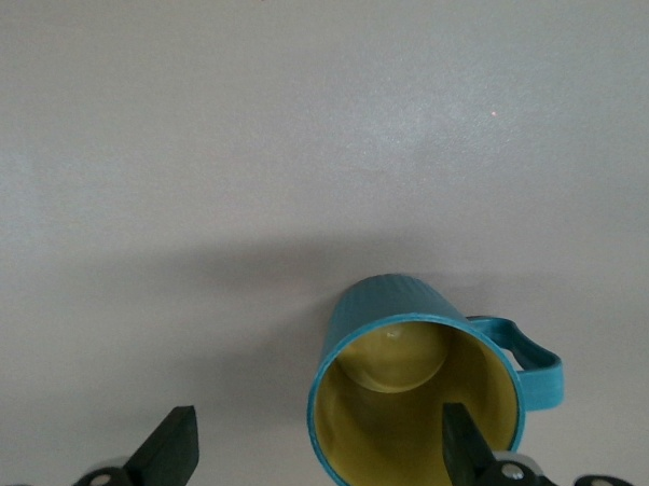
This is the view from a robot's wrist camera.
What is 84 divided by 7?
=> It's 12.
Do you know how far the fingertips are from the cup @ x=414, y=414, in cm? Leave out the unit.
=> 8.1
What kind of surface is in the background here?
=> It is a plain, smooth, light grey surface.
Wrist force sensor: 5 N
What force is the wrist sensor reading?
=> The wrist force sensor reads 5 N.
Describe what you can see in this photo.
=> A mug, blue on the outside and yellow on the inside, sits on a plain pale grey surface with its open end facing the camera and its handle on the right. Two dark gripper fingers reach in from the bottom edge, one to the left of the mug and one overlapping its opening. Soft shadows fall on the surface around the mug.
